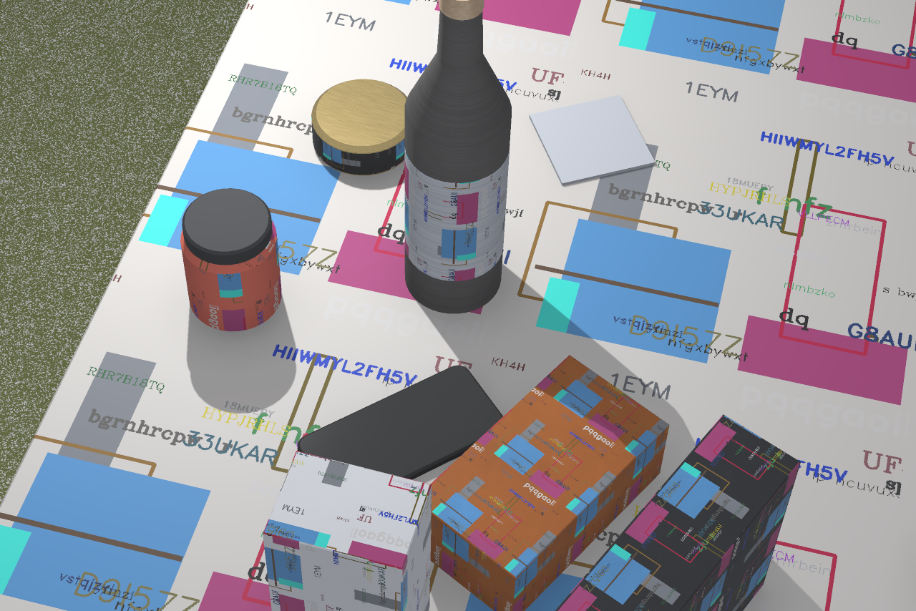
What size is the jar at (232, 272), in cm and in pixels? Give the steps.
Physical size ≈ 10.9 cm
Opposite edges: (221, 188), (241, 329)
Size in the image = √((241 - 221)² + (329 - 188)²) = 142 px
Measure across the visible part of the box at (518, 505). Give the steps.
Physical size ≈ 17.8 cm
Opposite edges: (449, 575), (627, 395)
Size in the image = √((627 - 449)² + (575 - 395)²) = 253 px
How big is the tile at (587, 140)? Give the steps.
Physical size ≈ 8.1 cm
Opposite edges: (545, 150), (637, 129)
Size in the image = √((637 - 545)² + (150 - 129)²) = 94 px
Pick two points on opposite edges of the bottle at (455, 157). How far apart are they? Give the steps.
Physical size ≈ 7.4 cm
Opposite edges: (404, 157), (508, 157)
Size in the image = 508 - 404 = 104 px
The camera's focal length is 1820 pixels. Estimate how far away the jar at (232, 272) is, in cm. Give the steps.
Depth = focal length · physical size / size in the image = 1820 · 10.9 / 142 = 139.7 cm
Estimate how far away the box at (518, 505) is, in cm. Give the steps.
Depth = focal length · physical size / size in the image = 1820 · 17.8 / 253 = 128.0 cm
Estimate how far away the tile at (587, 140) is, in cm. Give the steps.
Depth = focal length · physical size / size in the image = 1820 · 8.1 / 94 = 156.8 cm
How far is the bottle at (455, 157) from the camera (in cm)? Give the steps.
Depth = focal length · physical size / size in the image = 1820 · 7.4 / 104 = 129.5 cm
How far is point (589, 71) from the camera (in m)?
1.577
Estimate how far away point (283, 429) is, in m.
1.335
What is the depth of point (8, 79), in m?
2.632
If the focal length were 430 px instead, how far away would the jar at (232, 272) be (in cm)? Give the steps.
Depth = focal length · physical size / size in the image = 430 · 10.9 / 142 = 33.0 cm
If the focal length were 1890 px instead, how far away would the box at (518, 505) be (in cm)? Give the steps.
Depth = focal length · physical size / size in the image = 1890 · 17.8 / 253 = 133.0 cm
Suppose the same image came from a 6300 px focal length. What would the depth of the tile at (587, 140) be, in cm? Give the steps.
Depth = focal length · physical size / size in the image = 6300 · 8.1 / 94 = 542.9 cm
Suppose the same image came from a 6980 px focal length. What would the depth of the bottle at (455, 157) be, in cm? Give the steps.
Depth = focal length · physical size / size in the image = 6980 · 7.4 / 104 = 496.7 cm
